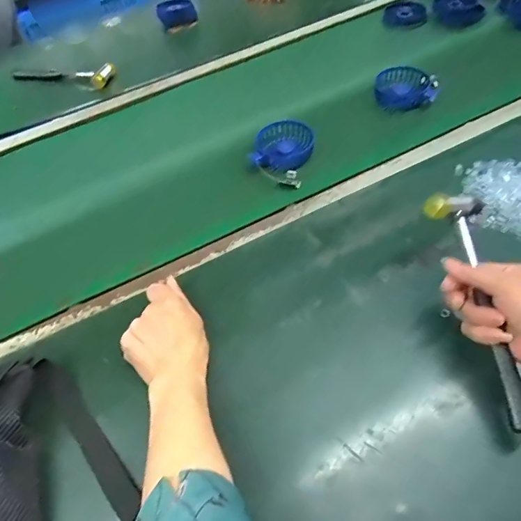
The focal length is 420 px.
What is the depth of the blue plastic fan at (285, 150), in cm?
65.1
